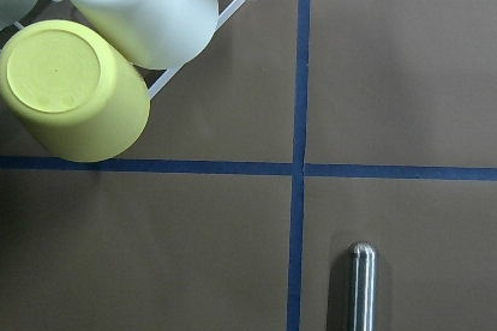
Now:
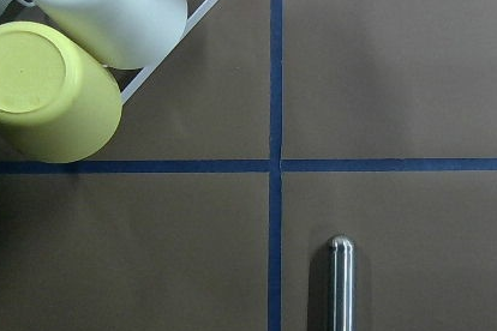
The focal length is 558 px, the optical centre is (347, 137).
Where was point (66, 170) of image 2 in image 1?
[88, 168]
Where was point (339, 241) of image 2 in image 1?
[361, 248]
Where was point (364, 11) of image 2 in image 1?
[392, 16]
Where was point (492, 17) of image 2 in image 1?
out of view
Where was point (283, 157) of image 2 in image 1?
[307, 161]
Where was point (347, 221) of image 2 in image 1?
[369, 228]
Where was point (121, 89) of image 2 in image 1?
[148, 88]
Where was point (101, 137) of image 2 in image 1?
[129, 137]
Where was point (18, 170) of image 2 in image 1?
[40, 166]
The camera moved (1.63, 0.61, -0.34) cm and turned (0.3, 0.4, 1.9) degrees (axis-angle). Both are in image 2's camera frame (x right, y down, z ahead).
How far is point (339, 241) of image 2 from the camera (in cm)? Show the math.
In image 1: (361, 248)
Lens distortion: small
Corrected for the turn = (361, 248) rotated by (-0.3, -0.4, -1.9) degrees = (361, 251)
Disparity in x = 361 - 339 = 22 px
Pixels from centre = 361 - 347 = 14 px
Depth = (focal length * move right - pixels from centre * move ahead) / disparity = (558 * 1.63 - 14 * (-0.34)) / 22 = (909.54 - (-4.76)) / 22 = 914.3 / 22 = 41.6 cm
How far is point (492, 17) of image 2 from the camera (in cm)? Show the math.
In image 1: out of view, so can't triangulate
Depth ≈ 45.2 cm
